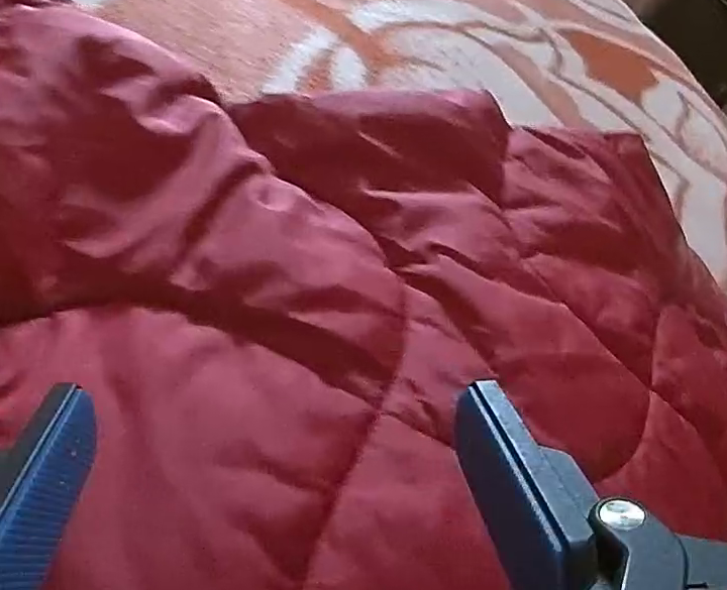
* **distance camera to the spot at x=543, y=41:** 72 cm
* **shallower of the spot at x=644, y=52 and the spot at x=311, y=48:** the spot at x=311, y=48
* **farther-by the spot at x=476, y=36 vs the spot at x=622, y=528:** 55 cm
* **camera-to-spot at x=720, y=104 distance:** 179 cm
* **straight-line distance the spot at x=67, y=402 to the spot at x=644, y=52:** 101 cm
* **sensor-to-spot at x=67, y=402 distance:** 10 cm
